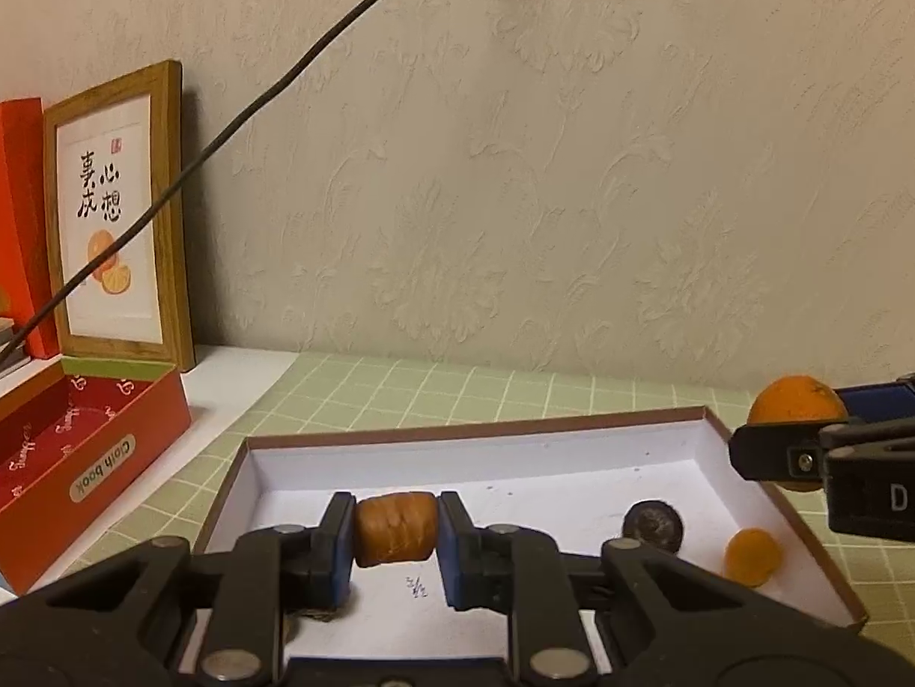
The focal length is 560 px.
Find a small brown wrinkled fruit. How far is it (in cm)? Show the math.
Location: (397, 528)
Endpoints: (393, 494), (399, 562)
Span in pixels = sqrt((399 - 393)^2 + (562 - 494)^2) = 68 px
Real span ≈ 1.8 cm
Depth = focal length * real span / span in pixels = 560 * 1.8 / 68 = 14.8 cm
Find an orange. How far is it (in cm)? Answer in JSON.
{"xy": [794, 398], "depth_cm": 15.4}
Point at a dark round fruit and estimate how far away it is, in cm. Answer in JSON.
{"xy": [653, 524], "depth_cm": 28.8}
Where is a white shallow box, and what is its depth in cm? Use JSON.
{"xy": [487, 457], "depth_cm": 37.5}
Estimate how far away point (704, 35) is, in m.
0.363
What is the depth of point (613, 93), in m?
0.417
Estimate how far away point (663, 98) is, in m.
0.404
